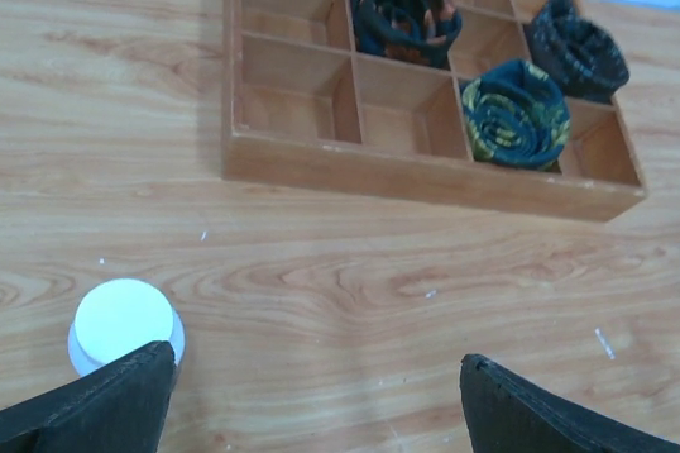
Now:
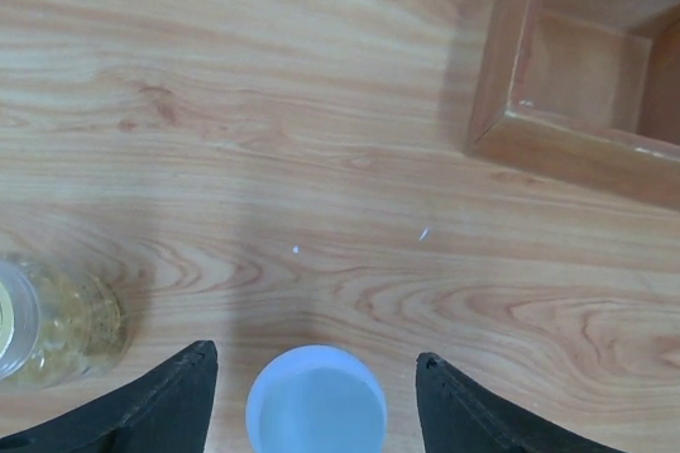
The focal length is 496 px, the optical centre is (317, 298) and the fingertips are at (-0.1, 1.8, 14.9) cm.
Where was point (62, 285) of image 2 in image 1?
out of view
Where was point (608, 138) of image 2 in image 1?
[303, 142]
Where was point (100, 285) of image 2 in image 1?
out of view
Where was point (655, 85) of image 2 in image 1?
[338, 121]
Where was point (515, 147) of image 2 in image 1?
[251, 162]
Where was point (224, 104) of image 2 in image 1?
[21, 164]
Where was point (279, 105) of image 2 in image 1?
[70, 161]
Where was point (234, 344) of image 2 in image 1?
[60, 342]
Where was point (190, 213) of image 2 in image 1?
[2, 246]
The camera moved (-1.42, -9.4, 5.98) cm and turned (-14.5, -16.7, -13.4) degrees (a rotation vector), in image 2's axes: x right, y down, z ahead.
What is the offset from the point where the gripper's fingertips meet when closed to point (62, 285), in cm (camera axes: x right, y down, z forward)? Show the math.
Match in image 1: out of view, so can't triangulate
Depth by eye: about 17.2 cm
Right of the camera = (x - centre x) * depth / focal length = (62 - 317) * 17.2 / 496 = -8.8 cm
Down from the camera = (y - centre y) * depth / focal length = (285 - 298) * 17.2 / 496 = -0.5 cm
From the fingertips = (right, down, depth) - fingertips = (-8.8, -0.5, 17.2) - (-0.1, 1.8, 14.9) = (-8.7, -2.3, 2.3) cm
Between the fingers? no
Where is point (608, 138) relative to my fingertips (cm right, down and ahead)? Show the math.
Match in image 1: (303, 142)
Lens distortion: small
With the camera's turn undone = (303, 142) rotated by (14.5, 16.7, 13.4) degrees = (519, -4)
Disparity in y = -4 - 138 = -142 px
Pixels from centre = -4 - 298 = -302 px
Depth = (focal length * move down - pixels from centre * move ahead) / disparity = (496 * (-9.4) - (-302) * 5.98) / (-142) = (-4662.4 - (-1805.96)) / (-142) = -2856.44 / (-142) = 20.1 cm
Right of the camera: about 12.0 cm
Down from the camera: about -6.6 cm
From the fingertips = (right, down, depth) - fingertips = (12.0, -6.6, 20.1) - (-0.1, 1.8, 14.9) = (12.1, -8.4, 5.2) cm
Between the fingers? no
